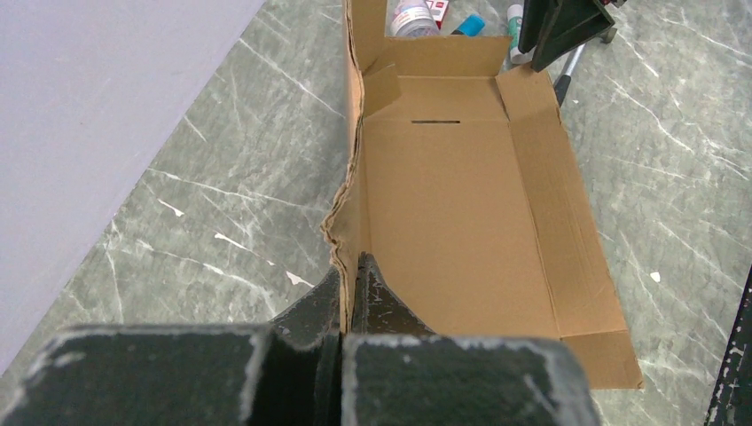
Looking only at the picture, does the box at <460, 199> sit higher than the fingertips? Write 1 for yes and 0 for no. 1
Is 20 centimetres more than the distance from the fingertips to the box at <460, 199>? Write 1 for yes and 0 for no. 0
